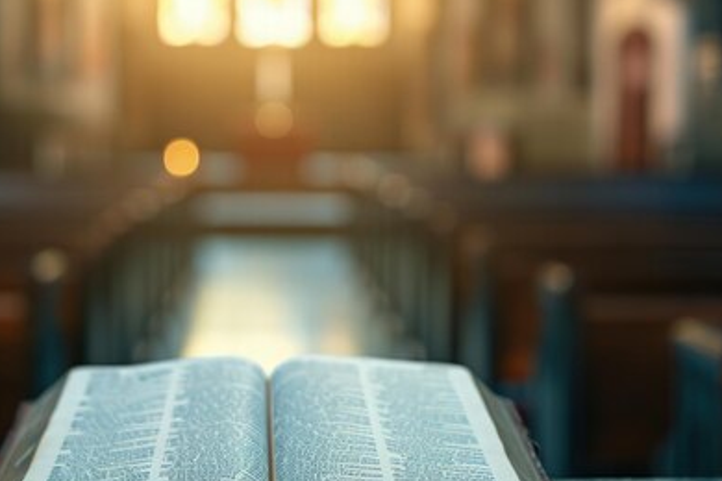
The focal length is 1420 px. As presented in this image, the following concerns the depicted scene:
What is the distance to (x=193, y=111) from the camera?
51.6 ft

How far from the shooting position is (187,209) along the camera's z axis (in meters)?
9.54

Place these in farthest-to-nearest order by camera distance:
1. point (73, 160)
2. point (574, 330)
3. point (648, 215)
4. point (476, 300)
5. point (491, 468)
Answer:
point (73, 160)
point (648, 215)
point (476, 300)
point (574, 330)
point (491, 468)

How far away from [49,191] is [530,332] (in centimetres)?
423

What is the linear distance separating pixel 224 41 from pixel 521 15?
3463 millimetres

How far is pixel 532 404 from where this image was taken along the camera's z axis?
3.46 m

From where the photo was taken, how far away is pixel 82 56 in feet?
47.4

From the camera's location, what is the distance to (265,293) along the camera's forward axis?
26.0 feet

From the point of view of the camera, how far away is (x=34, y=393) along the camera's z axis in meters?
2.89

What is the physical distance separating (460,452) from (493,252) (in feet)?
9.23

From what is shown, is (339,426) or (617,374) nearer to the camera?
(339,426)

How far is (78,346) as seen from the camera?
3.54 metres

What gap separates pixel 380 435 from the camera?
3.68 ft

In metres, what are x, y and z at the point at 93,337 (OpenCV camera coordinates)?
(-0.77, 0.28, 4.06)

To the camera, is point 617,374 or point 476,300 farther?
point 476,300

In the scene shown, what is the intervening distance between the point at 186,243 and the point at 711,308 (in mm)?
6562

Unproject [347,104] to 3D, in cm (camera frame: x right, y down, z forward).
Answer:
(-16, -151, 1582)

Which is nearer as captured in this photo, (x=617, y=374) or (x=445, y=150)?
(x=617, y=374)

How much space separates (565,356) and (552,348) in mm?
78

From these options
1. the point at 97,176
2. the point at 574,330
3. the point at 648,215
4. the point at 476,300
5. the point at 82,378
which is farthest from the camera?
the point at 97,176

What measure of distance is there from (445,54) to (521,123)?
116cm

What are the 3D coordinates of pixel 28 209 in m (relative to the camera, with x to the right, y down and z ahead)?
(-1.36, -0.13, 5.76)

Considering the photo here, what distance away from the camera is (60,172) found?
1001 cm
